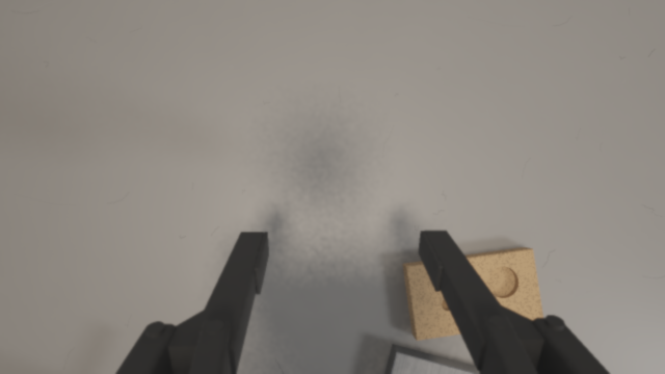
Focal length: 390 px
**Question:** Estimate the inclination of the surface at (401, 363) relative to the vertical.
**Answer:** 90 deg

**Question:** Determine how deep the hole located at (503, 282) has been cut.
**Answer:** 0.4 centimeters

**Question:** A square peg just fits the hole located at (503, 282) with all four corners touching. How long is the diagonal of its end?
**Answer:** 1.8 centimeters

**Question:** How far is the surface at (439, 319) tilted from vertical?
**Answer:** 90 deg

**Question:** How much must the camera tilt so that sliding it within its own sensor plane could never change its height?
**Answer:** 3 deg

